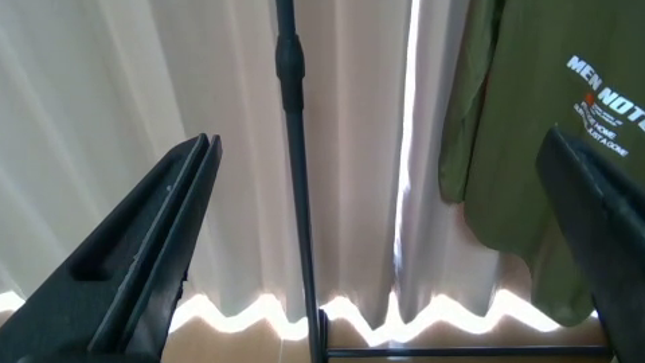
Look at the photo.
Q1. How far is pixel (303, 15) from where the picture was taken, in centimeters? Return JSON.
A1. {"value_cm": 66.1}

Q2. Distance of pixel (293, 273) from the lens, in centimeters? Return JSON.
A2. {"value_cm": 106.1}

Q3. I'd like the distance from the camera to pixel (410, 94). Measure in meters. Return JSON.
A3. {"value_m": 0.721}

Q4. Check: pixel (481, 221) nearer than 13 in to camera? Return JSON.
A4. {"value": false}

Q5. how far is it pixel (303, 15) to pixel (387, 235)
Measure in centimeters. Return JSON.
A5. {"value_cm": 49.2}

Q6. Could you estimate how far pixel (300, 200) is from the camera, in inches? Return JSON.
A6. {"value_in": 25.7}

